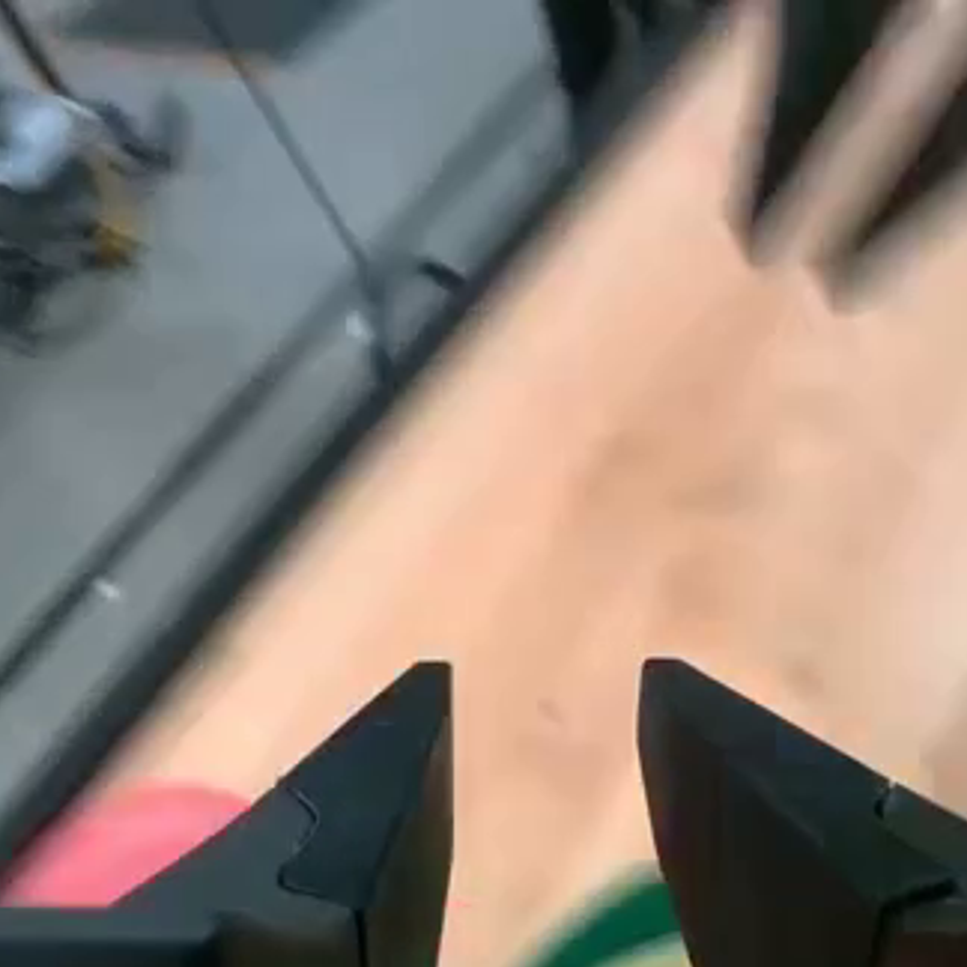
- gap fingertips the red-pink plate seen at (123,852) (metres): 0.348
